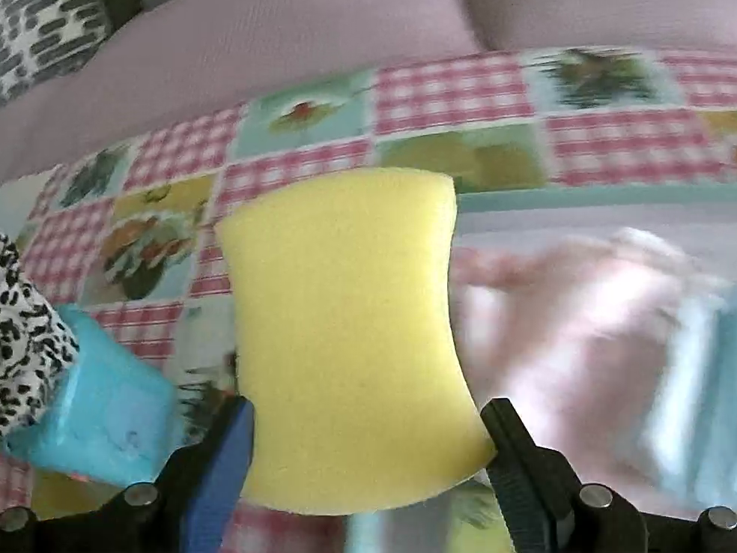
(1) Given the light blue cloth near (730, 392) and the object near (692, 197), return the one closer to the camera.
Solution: light blue cloth
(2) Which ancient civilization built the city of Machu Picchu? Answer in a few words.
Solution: The Inca
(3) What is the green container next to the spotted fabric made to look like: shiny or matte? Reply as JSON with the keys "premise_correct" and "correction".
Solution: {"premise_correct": false, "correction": "The container next to the spotted fabric is blue, not green."}
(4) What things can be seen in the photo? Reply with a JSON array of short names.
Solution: ["sponge", "gripper fingers", "patterned tablecloth", "blue container", "black and white spotted cloth", "pale pink cloth", "light blue item", "sofa", "black and white patterned cushion"]
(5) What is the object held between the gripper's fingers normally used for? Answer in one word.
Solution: Cleaning
